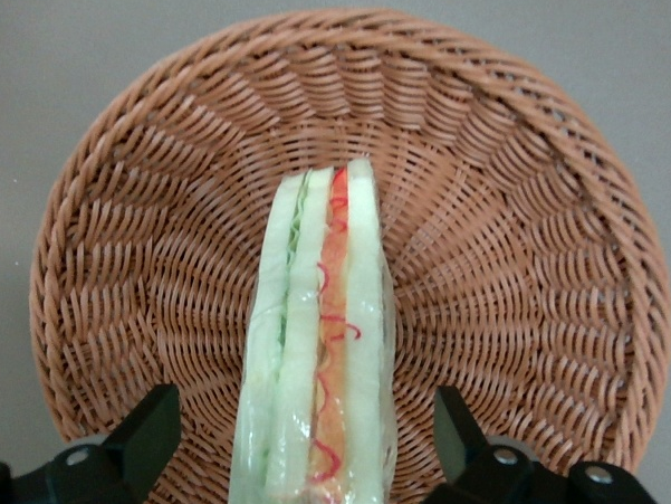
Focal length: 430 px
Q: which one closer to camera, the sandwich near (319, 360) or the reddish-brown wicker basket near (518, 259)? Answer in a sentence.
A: When the sandwich near (319, 360) and the reddish-brown wicker basket near (518, 259) are compared by distance to the camera, the closer is the sandwich.
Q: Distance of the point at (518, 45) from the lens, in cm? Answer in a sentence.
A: The camera sees the point at (518, 45) at a depth of 21.8 cm.
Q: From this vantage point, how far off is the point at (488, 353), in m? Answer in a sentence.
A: In camera coordinates, the point at (488, 353) has a depth of 0.233 m.
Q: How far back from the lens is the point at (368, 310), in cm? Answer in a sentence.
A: The depth of the point at (368, 310) is 15.9 cm.
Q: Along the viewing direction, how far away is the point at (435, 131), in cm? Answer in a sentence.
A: The point at (435, 131) has a depth from the camera of 21.0 cm.
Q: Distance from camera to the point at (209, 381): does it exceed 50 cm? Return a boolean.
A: false
